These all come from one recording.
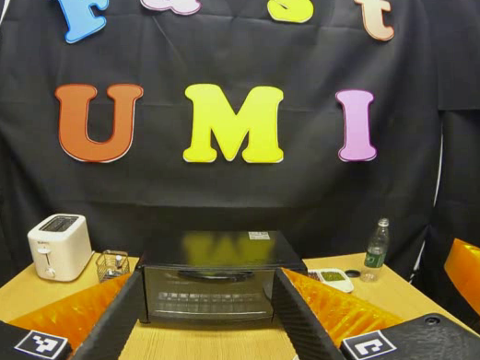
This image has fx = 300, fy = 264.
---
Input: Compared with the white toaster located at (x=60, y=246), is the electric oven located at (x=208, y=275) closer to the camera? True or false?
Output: true
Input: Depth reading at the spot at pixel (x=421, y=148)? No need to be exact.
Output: 99 cm
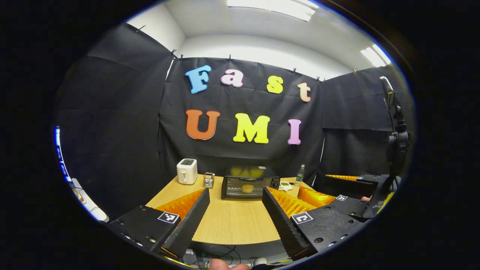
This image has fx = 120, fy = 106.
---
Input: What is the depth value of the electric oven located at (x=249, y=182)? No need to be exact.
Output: 62 cm
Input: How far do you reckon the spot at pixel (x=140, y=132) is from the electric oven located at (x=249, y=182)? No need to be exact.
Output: 86 cm
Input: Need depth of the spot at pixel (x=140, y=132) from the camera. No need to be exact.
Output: 66 cm
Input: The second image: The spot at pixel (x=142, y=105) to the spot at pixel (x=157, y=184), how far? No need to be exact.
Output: 81 cm
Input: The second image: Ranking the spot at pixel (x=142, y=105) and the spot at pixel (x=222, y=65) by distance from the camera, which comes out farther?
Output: the spot at pixel (x=222, y=65)
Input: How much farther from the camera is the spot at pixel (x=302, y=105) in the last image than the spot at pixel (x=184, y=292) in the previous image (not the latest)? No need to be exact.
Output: 60 cm
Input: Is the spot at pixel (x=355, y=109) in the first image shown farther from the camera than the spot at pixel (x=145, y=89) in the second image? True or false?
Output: true
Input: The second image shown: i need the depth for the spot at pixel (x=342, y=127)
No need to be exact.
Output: 92 cm
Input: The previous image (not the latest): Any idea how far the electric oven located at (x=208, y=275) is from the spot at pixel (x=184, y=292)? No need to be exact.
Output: 7 cm
